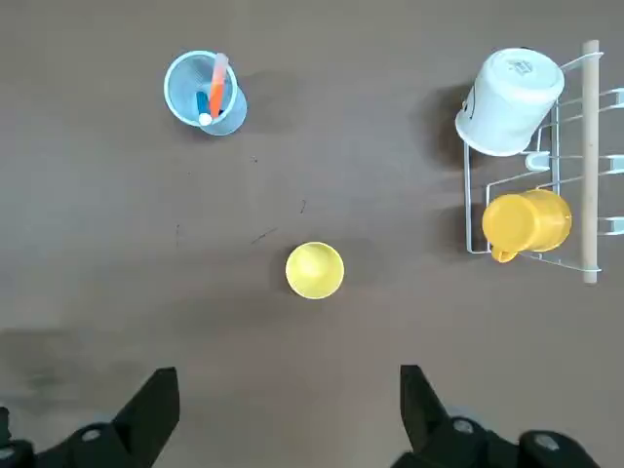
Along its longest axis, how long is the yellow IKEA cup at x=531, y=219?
9.7 centimeters
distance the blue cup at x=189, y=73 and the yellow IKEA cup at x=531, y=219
44.7 centimeters
